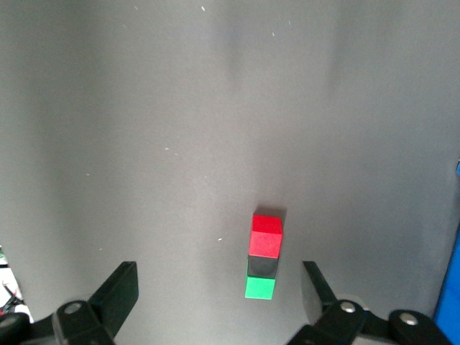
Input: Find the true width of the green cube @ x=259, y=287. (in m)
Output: 0.034
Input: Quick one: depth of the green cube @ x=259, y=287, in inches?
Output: 13.5
